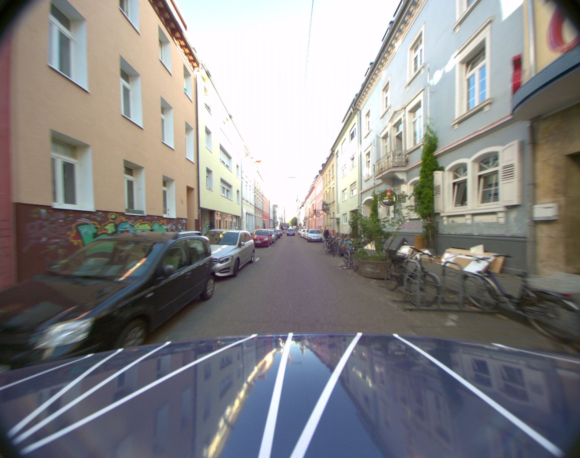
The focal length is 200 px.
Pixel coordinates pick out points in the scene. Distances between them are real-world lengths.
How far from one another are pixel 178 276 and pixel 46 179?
449cm

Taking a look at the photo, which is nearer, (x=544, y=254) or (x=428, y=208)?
(x=544, y=254)

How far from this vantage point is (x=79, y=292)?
7.96 feet

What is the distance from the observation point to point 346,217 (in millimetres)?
23442

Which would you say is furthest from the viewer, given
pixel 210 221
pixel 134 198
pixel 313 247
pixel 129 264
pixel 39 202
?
pixel 313 247

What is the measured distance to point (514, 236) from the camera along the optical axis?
563 centimetres

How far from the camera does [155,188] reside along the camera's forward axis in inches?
328

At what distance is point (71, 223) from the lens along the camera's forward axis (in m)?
5.14

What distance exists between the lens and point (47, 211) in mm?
4597

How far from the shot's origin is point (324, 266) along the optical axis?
8.92 m

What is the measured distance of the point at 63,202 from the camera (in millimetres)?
5594

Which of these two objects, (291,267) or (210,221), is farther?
(210,221)

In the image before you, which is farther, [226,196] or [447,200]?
[226,196]

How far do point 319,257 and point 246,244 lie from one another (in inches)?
176

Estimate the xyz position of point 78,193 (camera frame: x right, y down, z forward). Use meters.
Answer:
(-5.83, -1.04, 5.59)

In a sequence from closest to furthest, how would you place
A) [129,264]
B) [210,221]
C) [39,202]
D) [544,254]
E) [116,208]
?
[129,264] → [39,202] → [544,254] → [116,208] → [210,221]

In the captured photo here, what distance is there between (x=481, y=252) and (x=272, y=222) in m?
60.7

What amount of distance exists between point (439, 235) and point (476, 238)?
1.72 meters

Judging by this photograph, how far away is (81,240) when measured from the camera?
17.6 ft

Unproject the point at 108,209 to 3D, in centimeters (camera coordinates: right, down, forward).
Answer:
(-553, -66, 616)

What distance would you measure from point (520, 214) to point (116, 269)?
30.9 ft

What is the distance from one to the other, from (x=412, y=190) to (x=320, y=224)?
1245 inches

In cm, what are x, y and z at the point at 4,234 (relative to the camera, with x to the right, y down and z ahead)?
(-569, 5, 404)
